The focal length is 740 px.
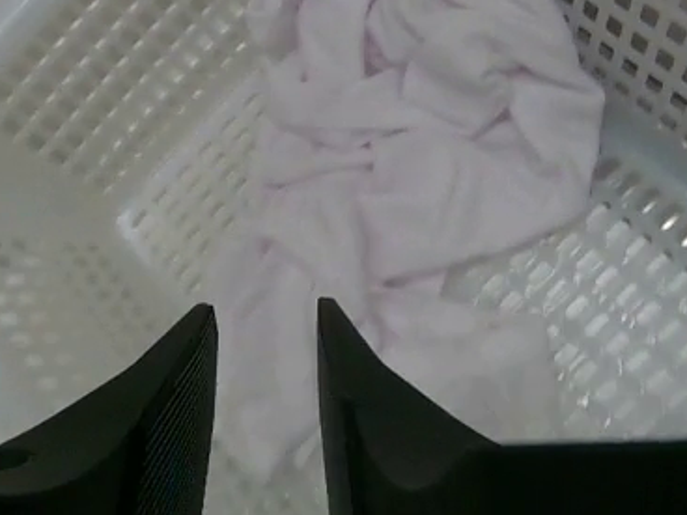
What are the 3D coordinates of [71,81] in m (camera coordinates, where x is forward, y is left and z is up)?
(0.299, 0.115, 0.074)

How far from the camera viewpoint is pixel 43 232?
0.31 meters

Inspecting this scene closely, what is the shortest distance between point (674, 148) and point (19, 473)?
26.8 cm

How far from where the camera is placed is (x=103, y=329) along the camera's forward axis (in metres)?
0.30

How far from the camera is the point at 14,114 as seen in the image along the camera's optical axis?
294mm

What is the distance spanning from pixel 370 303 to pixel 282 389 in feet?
0.17

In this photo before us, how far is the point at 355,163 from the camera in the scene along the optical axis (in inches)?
12.83

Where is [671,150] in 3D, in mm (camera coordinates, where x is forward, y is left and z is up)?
(281, -122, 40)

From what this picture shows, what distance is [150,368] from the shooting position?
10.7 cm

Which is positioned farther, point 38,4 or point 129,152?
point 129,152

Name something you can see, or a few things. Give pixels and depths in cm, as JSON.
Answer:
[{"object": "clothes", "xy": [417, 124], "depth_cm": 32.0}]

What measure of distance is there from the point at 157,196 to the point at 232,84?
0.215 feet

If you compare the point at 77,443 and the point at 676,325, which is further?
the point at 676,325

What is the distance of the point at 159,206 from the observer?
1.149 feet

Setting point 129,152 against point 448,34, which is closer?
point 448,34

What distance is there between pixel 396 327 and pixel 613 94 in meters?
0.12

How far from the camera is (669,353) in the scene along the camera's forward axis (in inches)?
10.84

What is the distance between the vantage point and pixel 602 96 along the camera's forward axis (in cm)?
28.8
